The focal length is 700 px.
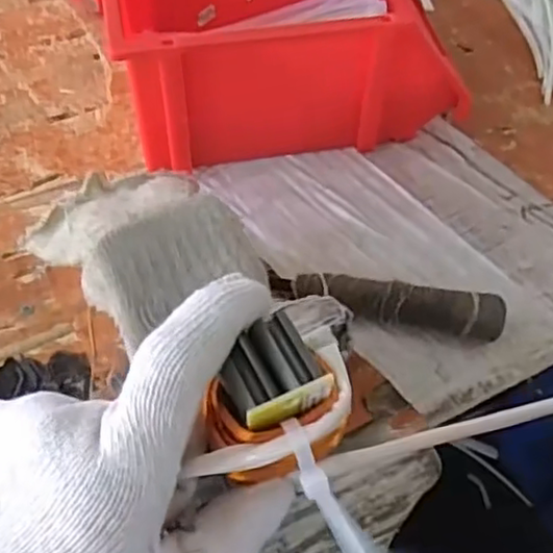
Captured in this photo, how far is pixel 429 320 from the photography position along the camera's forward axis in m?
0.435

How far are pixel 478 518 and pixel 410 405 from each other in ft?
2.873

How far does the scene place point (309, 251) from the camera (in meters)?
0.482

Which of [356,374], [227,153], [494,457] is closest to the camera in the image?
[356,374]

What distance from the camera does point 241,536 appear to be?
0.754 ft

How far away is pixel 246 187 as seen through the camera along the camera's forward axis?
51.4 centimetres

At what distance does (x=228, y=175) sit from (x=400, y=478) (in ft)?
0.999

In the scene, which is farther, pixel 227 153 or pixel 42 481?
pixel 227 153

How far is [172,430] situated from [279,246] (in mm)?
286

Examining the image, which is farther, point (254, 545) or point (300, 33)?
point (300, 33)

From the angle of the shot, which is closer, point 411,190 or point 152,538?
point 152,538

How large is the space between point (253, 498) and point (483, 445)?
1.091 meters

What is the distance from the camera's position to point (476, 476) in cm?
120.6

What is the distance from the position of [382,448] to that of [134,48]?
0.932 feet

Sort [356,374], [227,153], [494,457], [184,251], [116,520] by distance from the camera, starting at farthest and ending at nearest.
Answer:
1. [494,457]
2. [227,153]
3. [356,374]
4. [184,251]
5. [116,520]

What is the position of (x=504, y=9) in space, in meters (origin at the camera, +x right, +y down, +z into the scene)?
(0.211, -0.246, 0.655)

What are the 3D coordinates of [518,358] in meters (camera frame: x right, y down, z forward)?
(0.154, 0.052, 0.444)

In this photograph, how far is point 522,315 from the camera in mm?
458

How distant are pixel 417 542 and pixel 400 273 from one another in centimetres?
84.3

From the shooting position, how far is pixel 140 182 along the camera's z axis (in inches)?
16.28

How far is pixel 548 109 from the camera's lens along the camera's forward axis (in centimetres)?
58.2

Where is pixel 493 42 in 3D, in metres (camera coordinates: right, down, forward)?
(0.193, -0.209, 0.631)

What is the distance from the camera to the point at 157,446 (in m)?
0.203
